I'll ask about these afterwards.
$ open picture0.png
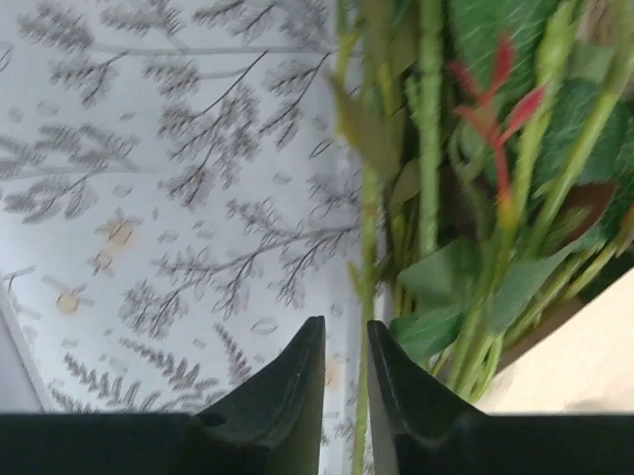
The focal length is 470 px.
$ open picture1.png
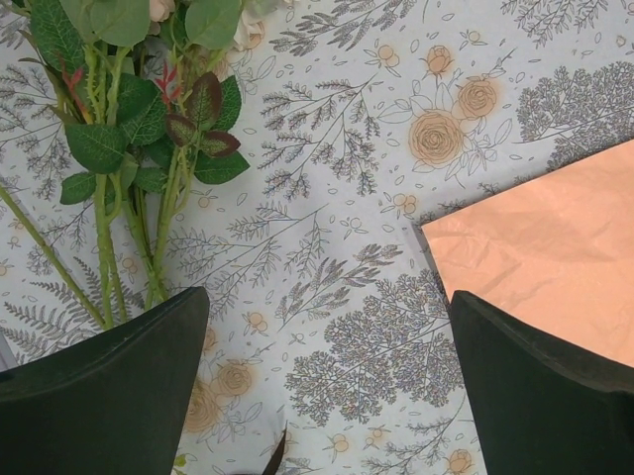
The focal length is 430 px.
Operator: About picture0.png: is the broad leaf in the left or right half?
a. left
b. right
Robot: b.
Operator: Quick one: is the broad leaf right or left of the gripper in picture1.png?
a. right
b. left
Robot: b.
